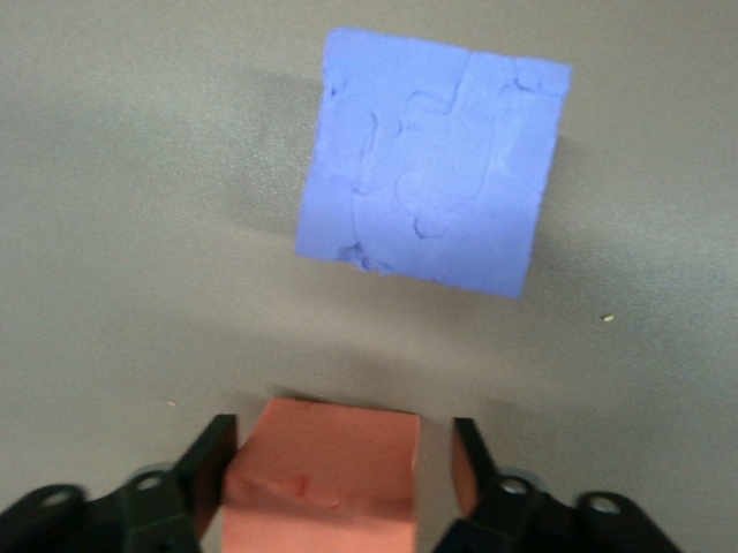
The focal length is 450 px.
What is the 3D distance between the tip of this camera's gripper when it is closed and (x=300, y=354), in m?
0.043

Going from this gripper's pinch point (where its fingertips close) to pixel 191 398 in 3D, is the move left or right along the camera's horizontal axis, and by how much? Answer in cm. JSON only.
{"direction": "left", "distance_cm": 6.8}

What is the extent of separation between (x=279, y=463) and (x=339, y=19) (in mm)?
158

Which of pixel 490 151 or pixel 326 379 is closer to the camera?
pixel 490 151

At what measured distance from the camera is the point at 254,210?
178 mm

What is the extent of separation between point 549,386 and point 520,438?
2.5 centimetres

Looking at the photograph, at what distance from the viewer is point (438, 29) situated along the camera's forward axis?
0.162 meters

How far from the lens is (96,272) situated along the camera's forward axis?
0.612 ft

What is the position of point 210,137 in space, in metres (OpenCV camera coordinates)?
(-0.064, -0.056, 0.174)

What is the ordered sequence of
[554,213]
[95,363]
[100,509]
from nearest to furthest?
[100,509] → [554,213] → [95,363]

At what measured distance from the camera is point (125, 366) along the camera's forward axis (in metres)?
0.192

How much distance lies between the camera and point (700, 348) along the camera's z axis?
173mm

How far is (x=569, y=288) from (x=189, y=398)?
0.164 m

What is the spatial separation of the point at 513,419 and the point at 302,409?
0.283 ft

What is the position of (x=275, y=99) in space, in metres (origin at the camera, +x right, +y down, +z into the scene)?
(-0.037, -0.070, 0.170)

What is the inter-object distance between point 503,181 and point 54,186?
0.178 m

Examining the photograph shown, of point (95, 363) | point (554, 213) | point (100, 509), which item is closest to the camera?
point (100, 509)

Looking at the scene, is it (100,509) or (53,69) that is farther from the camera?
(53,69)

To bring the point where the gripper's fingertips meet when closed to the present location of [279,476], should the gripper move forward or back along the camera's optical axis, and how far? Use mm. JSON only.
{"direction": "back", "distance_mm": 27}

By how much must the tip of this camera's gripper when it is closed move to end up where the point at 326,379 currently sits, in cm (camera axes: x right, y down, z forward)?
(-0.9, -2.1, 2.2)

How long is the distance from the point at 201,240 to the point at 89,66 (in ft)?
0.262

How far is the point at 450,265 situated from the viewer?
0.388ft

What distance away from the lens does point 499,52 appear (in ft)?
0.532

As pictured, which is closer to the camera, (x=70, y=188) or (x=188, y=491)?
(x=188, y=491)

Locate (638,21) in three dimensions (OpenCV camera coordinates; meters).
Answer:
(0.094, -0.092, 0.157)

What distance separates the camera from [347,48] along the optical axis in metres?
0.111

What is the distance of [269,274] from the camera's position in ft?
0.595
